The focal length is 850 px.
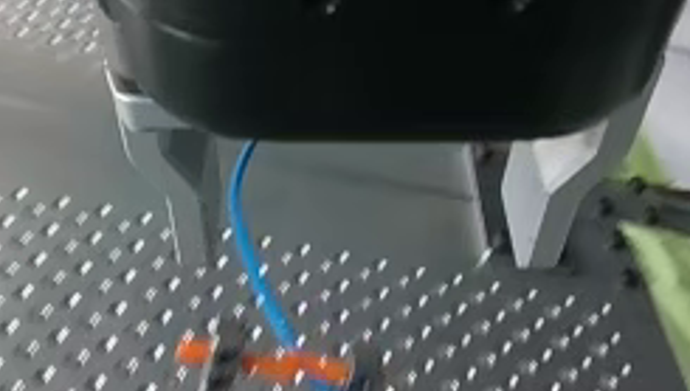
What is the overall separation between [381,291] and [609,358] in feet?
0.38

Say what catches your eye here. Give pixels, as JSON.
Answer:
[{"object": "orange-tabbed fork clip", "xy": [266, 364]}, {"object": "blue cable", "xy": [254, 268]}]

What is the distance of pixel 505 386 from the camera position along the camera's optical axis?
0.39 meters

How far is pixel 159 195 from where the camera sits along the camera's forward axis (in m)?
0.43

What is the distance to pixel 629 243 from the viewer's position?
498mm

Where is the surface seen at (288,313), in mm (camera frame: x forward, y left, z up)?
(390, 26, -54)

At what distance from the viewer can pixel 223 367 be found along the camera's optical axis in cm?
15.6

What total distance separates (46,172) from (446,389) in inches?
8.66

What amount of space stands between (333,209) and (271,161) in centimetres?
4.7

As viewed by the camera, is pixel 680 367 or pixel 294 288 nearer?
pixel 294 288

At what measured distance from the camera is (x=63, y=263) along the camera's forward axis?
1.237 feet

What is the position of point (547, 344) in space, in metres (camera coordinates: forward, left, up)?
(0.417, -0.097, -0.072)

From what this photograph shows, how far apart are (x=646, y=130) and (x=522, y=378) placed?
0.28m

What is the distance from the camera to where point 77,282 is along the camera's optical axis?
14.59 inches

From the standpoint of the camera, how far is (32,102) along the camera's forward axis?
45.8 cm

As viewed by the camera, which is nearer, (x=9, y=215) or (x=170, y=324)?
(x=170, y=324)

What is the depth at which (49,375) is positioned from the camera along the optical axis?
0.34m
